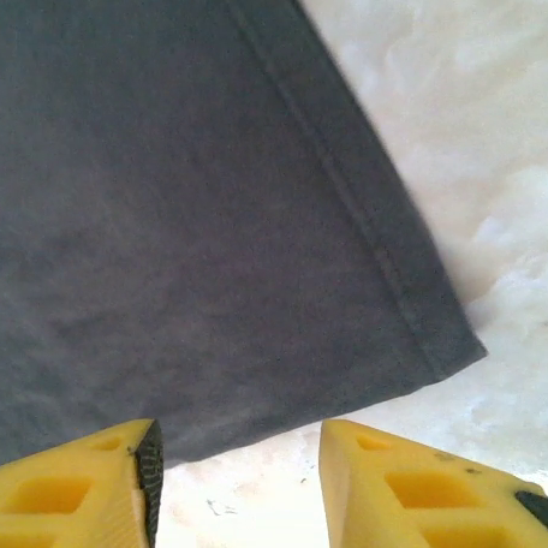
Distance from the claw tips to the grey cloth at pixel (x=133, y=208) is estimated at 17.2 centimetres.
